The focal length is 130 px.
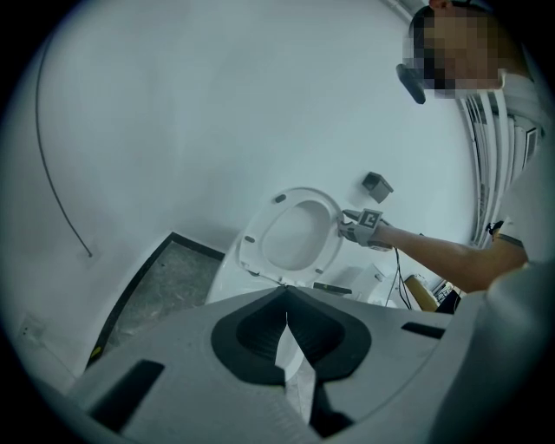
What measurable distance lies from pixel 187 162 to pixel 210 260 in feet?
2.282

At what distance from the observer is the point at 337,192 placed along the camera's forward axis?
76.5cm

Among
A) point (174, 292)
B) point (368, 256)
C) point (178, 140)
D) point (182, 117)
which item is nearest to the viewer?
point (182, 117)

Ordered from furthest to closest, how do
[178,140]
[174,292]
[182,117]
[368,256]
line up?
[368,256] → [174,292] → [178,140] → [182,117]

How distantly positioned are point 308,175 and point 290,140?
21.1 cm

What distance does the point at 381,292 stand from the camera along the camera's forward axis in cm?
86.5

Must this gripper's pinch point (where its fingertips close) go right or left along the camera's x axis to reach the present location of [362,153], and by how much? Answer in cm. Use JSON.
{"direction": "right", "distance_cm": 46.5}

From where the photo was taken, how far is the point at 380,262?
0.951m

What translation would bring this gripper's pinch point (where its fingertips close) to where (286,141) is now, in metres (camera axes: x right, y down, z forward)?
(0.016, -0.464, 0.496)

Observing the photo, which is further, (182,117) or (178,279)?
(178,279)

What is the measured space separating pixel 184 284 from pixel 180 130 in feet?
2.906

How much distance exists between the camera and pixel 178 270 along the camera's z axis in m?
0.711

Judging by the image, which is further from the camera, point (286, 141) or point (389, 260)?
point (389, 260)

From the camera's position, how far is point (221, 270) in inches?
17.47

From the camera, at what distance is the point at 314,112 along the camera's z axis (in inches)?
20.95

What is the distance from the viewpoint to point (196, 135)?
0.540m

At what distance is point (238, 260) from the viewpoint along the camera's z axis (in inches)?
19.34

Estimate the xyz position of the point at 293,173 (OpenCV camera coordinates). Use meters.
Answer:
(0.064, -0.272, 0.692)

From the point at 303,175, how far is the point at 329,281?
1070 mm

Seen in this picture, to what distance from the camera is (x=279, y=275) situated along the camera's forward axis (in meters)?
0.533

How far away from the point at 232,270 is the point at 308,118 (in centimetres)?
77.6

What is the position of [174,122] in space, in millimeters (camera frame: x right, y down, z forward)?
(-503, -470, 423)

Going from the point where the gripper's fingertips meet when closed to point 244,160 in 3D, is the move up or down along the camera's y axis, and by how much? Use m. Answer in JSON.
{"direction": "up", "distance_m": 0.378}

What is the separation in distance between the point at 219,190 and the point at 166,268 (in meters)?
0.634

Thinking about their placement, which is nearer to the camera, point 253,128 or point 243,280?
point 243,280

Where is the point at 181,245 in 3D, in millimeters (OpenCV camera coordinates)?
(-773, 180, 864)

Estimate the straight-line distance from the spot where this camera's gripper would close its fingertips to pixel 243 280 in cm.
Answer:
41.3
